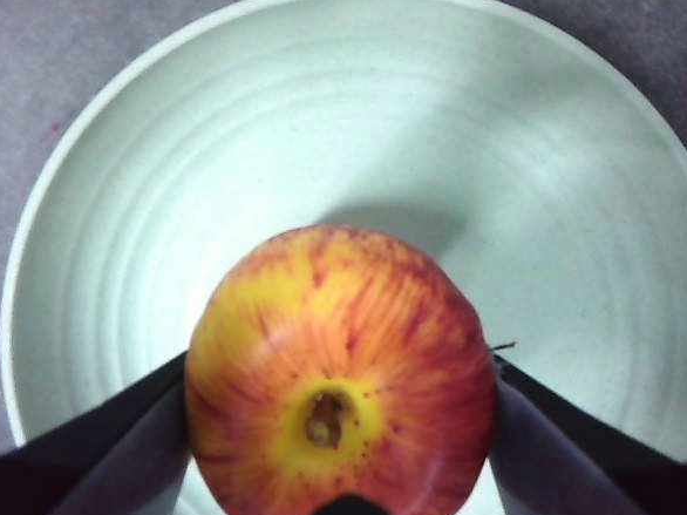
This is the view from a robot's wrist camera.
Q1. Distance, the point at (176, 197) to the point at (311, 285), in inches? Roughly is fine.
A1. 3 in

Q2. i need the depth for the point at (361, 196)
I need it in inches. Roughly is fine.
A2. 6 in

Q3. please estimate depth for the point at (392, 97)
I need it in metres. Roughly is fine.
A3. 0.15 m

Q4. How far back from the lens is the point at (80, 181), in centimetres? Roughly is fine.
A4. 14 cm

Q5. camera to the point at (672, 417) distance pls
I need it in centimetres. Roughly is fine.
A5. 15 cm

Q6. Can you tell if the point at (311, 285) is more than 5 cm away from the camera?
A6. Yes

